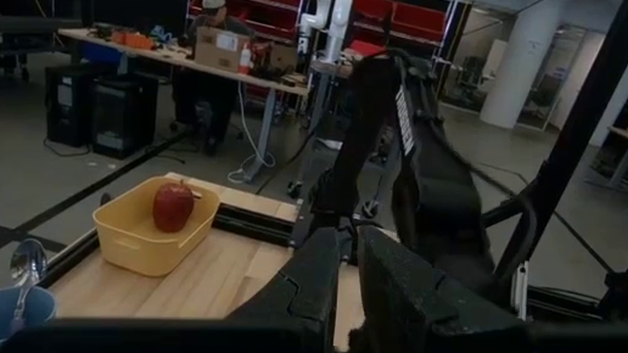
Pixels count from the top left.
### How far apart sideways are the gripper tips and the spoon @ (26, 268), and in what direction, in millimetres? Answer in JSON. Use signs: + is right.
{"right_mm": -317}

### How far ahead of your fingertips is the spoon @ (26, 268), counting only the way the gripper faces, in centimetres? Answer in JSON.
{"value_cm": 25.4}

